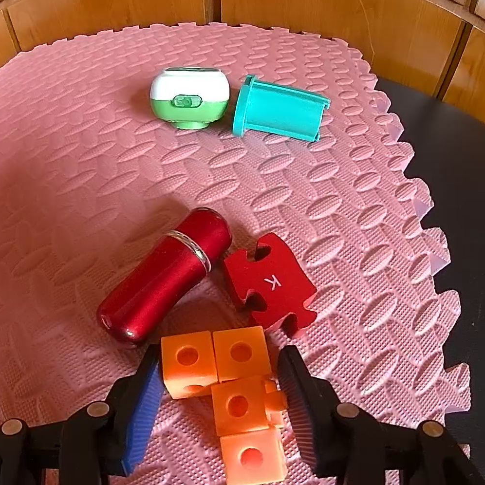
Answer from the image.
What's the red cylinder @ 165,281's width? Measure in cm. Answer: approx. 2.3 cm
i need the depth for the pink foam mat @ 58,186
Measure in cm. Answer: approx. 17.5 cm
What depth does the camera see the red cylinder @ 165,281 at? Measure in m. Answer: approx. 0.118 m
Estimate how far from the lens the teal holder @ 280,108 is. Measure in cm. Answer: approx. 16.7 cm
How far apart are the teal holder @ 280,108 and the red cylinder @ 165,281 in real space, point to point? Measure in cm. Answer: approx. 13.2 cm
